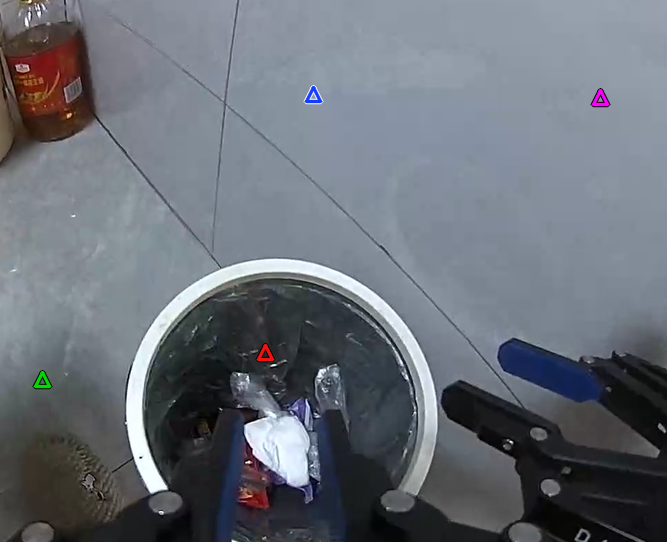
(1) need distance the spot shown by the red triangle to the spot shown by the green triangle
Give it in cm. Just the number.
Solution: 35.3
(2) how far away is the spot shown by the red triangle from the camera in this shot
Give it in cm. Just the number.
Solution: 42.7
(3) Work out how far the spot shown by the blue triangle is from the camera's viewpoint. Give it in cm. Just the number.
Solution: 33.5
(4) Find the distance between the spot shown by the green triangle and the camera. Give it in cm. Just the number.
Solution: 48.5
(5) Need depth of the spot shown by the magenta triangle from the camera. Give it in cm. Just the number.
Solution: 17.9
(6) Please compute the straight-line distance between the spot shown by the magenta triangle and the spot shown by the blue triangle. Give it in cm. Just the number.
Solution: 22.8
